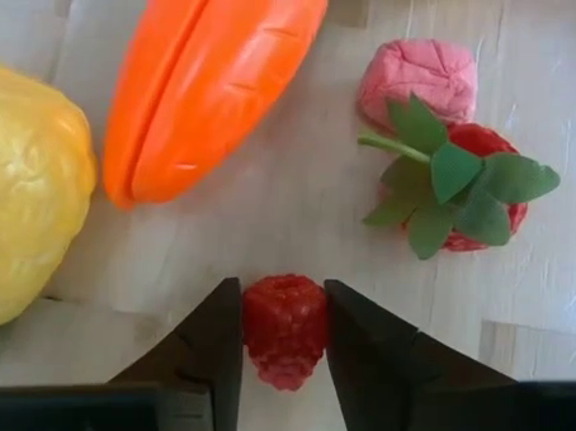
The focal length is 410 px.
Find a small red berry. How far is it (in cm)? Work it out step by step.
Location: (283, 328)
Endpoints: (284, 274), (284, 389)
Size in the image = 389 − 274 = 115 px
True size ≈ 2.7 cm
Distance from the camera = focal length × true size / size in the image = 410 × 2.7 / 115 = 9.6 cm
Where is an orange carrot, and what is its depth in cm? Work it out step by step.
Location: (193, 89)
Endpoints: (123, 62), (260, 119)
Size in the image = √((260 − 123)² + (119 − 62)²) = 148 px
True size ≈ 3.1 cm
Distance from the camera = focal length × true size / size in the image = 410 × 3.1 / 148 = 8.6 cm
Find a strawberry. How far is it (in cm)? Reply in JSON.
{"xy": [471, 190], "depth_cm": 8.9}
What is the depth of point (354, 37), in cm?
12.2
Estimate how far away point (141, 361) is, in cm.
6.4
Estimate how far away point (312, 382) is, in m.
0.11
